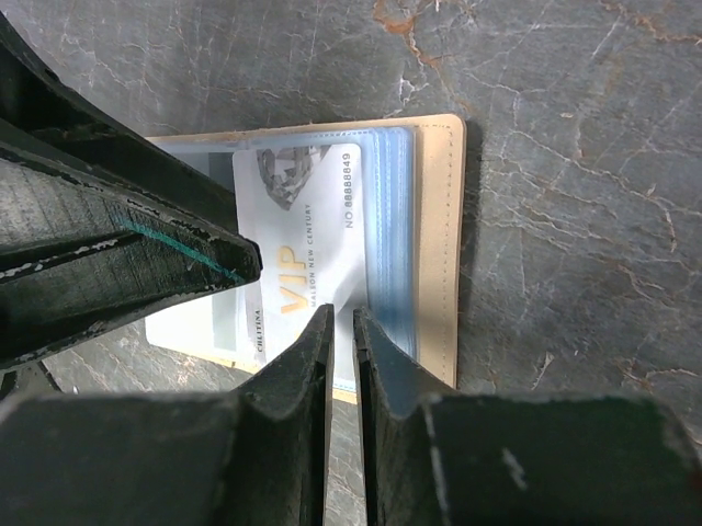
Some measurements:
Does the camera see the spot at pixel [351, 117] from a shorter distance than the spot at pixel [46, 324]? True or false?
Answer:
False.
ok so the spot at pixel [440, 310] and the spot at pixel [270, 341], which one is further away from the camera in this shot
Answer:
Between the spot at pixel [440, 310] and the spot at pixel [270, 341], the greater distance from the camera belongs to the spot at pixel [270, 341].
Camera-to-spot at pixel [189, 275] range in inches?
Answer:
Seen from the camera, the spot at pixel [189, 275] lies at a depth of 5 inches.
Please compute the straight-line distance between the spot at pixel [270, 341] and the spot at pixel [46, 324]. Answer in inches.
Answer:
As the crow flies, the spot at pixel [270, 341] to the spot at pixel [46, 324] is 3 inches.
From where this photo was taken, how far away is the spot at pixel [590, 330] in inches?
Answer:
The spot at pixel [590, 330] lies at roughly 5 inches from the camera.
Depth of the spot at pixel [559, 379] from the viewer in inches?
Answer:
Along the camera's viewing axis, the spot at pixel [559, 379] is 5 inches out.
